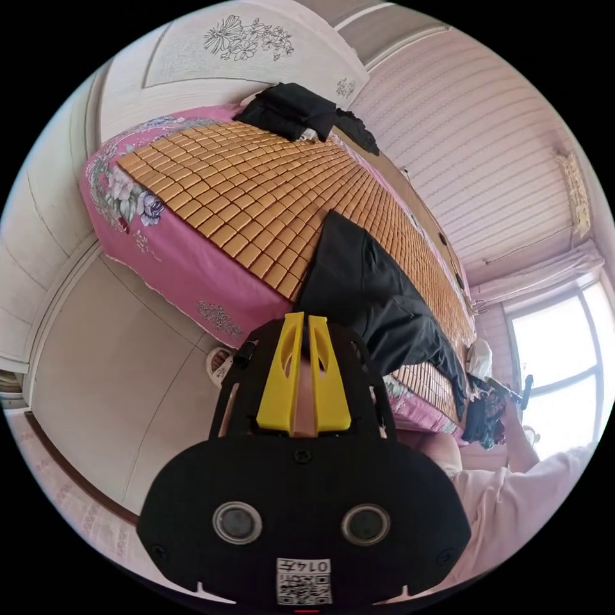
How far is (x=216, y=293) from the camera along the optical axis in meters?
0.263

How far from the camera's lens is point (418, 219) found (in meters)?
0.970

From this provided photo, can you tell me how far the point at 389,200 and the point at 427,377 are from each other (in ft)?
2.548

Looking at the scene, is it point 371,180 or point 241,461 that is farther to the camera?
point 371,180

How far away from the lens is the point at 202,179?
0.231m

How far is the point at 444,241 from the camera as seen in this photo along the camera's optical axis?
1278 mm

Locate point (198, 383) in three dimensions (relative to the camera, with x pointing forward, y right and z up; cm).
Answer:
(59.5, -43.4, -27.0)

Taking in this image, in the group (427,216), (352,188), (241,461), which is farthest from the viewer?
(427,216)

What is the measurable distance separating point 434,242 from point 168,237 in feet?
4.652

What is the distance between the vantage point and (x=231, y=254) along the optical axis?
0.786 feet

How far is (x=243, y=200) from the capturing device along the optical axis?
0.269 meters

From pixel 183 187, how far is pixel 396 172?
1.706 m

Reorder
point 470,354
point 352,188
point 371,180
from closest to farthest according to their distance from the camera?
point 352,188
point 371,180
point 470,354

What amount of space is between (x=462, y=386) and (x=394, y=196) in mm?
1032

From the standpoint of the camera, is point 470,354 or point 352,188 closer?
point 352,188

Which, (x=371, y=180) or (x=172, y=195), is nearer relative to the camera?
(x=172, y=195)

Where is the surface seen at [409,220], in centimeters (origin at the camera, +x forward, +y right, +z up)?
(81.3, 53.7, 50.4)

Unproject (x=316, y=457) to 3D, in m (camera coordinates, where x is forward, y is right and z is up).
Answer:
(0.045, 0.002, -0.044)

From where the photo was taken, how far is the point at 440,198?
1.384 m

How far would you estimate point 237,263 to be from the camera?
245 mm

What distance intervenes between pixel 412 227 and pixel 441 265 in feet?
1.229

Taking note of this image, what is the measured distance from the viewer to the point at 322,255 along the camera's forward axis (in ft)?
1.068

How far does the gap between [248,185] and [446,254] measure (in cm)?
158.1
